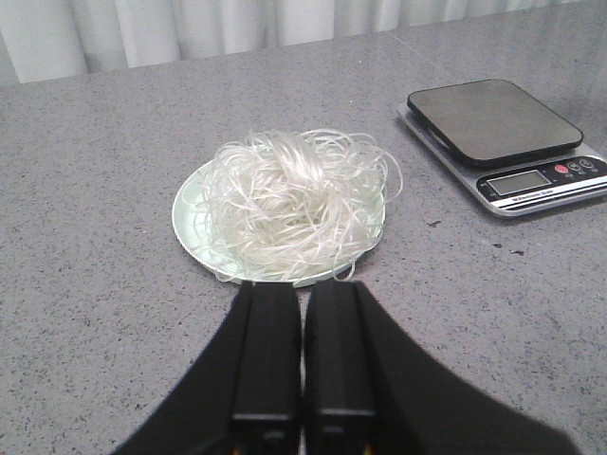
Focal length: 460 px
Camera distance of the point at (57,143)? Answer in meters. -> Depth: 0.516 m.
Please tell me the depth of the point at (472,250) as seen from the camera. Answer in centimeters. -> Close to 38.9 cm.
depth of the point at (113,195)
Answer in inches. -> Approximately 17.5 in.
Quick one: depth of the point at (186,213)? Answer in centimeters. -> It's 40.7 cm away.
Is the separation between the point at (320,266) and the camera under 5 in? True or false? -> false
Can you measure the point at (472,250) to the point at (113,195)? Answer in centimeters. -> The distance is about 33.0 cm.
